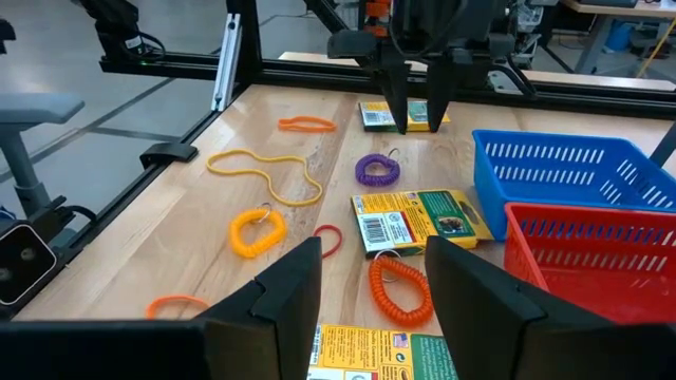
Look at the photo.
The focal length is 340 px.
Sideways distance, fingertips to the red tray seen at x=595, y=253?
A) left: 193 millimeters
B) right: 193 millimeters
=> B
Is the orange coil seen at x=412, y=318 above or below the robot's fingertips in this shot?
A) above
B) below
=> B
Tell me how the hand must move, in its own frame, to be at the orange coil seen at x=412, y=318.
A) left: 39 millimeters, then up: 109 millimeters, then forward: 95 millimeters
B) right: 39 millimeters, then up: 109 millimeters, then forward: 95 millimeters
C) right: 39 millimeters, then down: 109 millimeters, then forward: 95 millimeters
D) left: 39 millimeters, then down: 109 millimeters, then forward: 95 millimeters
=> C
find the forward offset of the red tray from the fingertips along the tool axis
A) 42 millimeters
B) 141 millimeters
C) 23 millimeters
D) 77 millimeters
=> B
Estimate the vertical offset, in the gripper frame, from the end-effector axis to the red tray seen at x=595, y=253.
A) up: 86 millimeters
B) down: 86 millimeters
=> B
